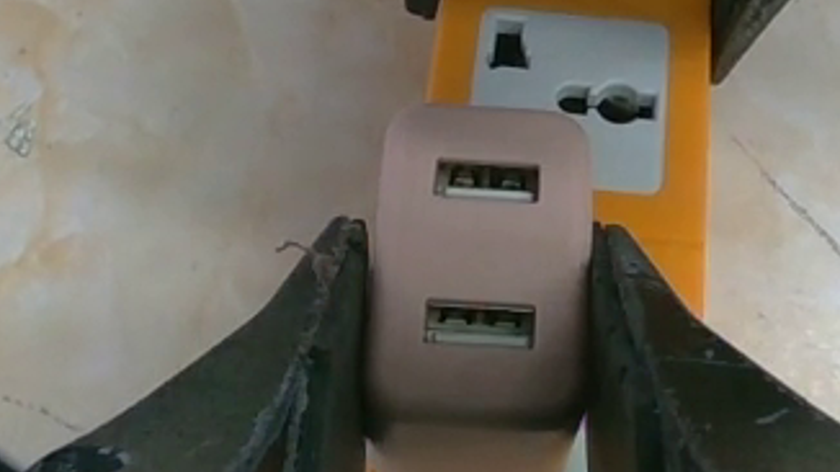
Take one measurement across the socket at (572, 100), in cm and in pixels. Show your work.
True size ≈ 3.3 cm
Edges: (473, 91), (665, 110)
Size in pixels = √((665 - 473)² + (110 - 91)²) = 193 px
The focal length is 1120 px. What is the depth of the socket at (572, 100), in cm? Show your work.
Distance from the camera = focal length × true size / size in pixels = 1120 × 3.3 / 193 = 19.2 cm
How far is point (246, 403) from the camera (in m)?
0.09
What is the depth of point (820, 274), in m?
0.21
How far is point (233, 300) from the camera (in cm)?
20.6
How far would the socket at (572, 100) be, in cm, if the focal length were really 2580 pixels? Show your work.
Distance from the camera = focal length × true size / size in pixels = 2580 × 3.3 / 193 = 44.1 cm
